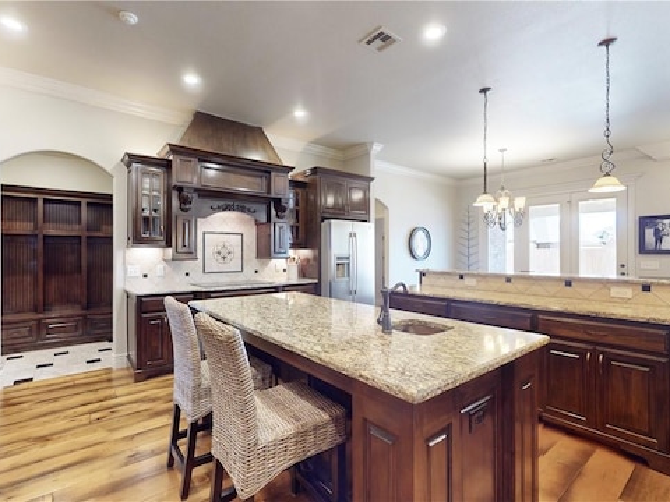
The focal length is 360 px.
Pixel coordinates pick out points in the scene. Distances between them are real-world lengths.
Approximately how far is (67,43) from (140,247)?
2.03m

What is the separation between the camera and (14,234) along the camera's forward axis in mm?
4666

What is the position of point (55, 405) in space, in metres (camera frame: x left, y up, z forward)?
(2.39, -1.32, 2.96)

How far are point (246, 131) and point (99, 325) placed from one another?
3.59 meters

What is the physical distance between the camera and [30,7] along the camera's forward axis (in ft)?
7.98

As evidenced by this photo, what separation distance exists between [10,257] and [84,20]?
3.76m

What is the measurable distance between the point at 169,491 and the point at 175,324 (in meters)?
0.93

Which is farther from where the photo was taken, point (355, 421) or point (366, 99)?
point (366, 99)

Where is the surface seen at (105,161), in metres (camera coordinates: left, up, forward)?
(2.55, 1.00, 3.86)

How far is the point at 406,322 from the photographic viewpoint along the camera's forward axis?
2.12 meters

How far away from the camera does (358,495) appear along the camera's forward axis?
131 cm

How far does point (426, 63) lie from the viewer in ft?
10.7

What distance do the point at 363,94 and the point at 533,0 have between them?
1.76 metres

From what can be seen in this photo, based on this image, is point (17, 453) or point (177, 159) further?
point (177, 159)

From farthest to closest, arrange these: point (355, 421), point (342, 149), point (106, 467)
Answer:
point (342, 149), point (106, 467), point (355, 421)

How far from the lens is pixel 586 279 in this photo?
2936 millimetres

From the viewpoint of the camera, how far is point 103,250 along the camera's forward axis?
534 centimetres

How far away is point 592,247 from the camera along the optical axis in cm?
627

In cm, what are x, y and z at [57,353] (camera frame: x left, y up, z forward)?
(355, -131, 443)

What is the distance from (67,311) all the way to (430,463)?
5579 mm

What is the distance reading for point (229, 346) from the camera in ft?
4.34

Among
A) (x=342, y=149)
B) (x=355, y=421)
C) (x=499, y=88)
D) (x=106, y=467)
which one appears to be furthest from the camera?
(x=342, y=149)

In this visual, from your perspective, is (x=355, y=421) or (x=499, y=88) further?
(x=499, y=88)
